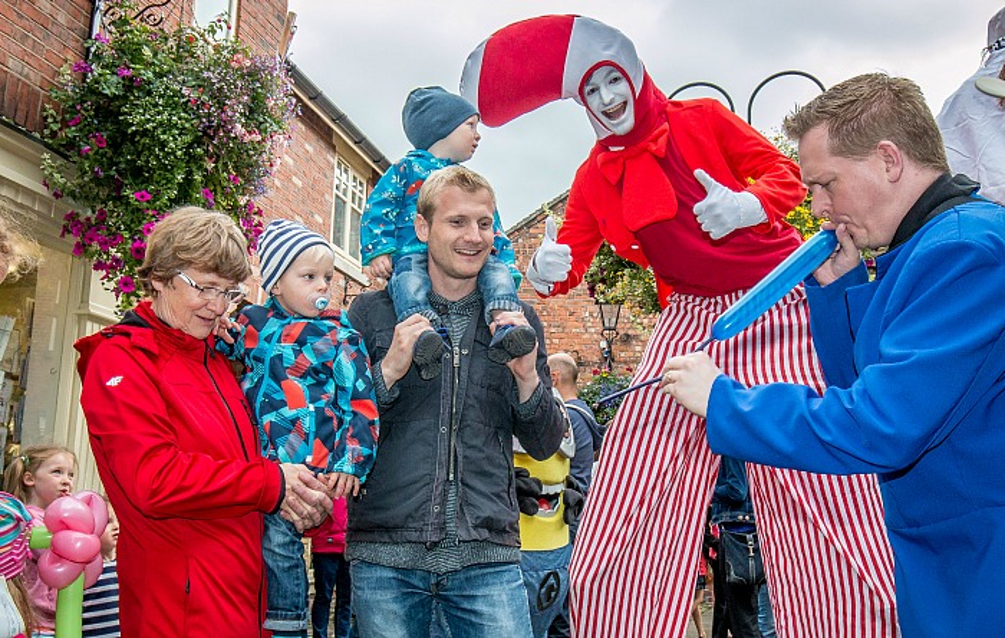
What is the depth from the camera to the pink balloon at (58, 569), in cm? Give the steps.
Opposite edges: (40, 556), (82, 573)
Physical size parallel to the image plane ≈ 10.5 cm
Apparent size = √((82 − 40)² + (573 − 556)²) = 45 px
Focal length ≈ 1020 px
Distance = focal length × physical size ÷ apparent size = 1020 × 10.5 ÷ 45 = 238.0 cm
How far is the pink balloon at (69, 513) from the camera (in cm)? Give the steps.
Opposite edges: (43, 517), (94, 517)
Physical size parallel to the image plane ≈ 12.0 cm
Apparent size = 94 − 43 = 51 px
Distance = focal length × physical size ÷ apparent size = 1020 × 12.0 ÷ 51 = 240.0 cm
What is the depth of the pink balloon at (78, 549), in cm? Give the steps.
Opposite edges: (50, 542), (100, 550)
Physical size parallel to the image plane ≈ 11.9 cm
Apparent size = √((100 − 50)² + (550 − 542)²) = 51 px
Distance = focal length × physical size ÷ apparent size = 1020 × 11.9 ÷ 51 = 238.0 cm
